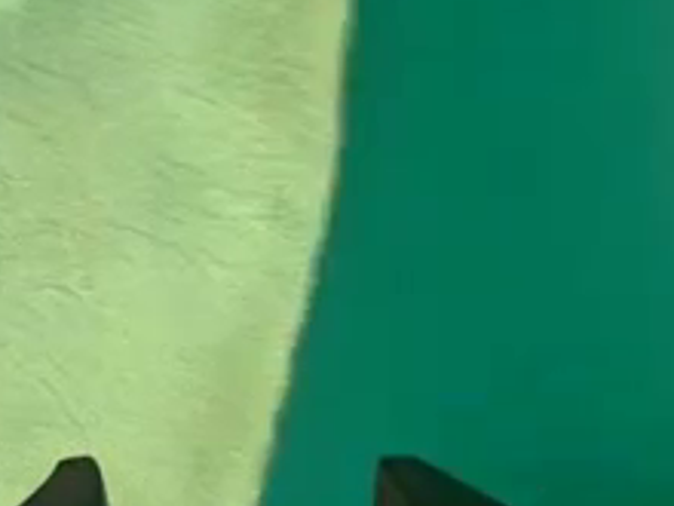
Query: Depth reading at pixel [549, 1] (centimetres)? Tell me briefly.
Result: About 28.8 cm from the camera.
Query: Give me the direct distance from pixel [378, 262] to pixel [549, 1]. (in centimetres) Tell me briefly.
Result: roughly 8.4 cm
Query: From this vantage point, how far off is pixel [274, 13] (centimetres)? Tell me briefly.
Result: 22.3 cm from the camera.
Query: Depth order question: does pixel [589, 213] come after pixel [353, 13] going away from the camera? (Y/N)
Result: Y.
